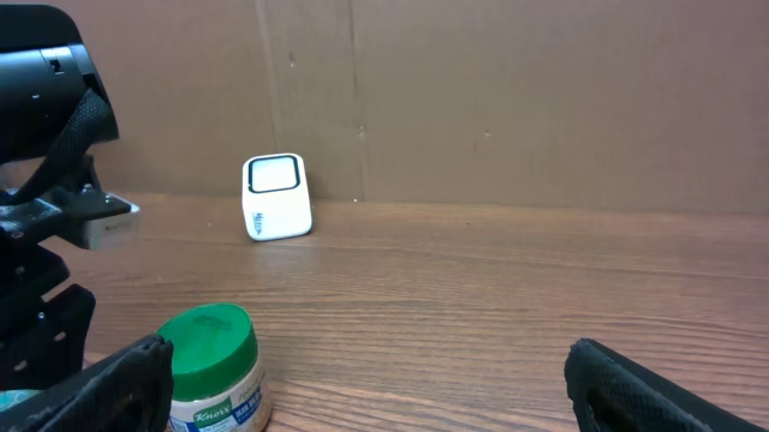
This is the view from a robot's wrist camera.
range to the jar: 24.2 centimeters
the jar horizontal offset from tool tip: 10.1 centimeters to the left
up/down move to align with the jar (tool frame): 13.7 centimeters down
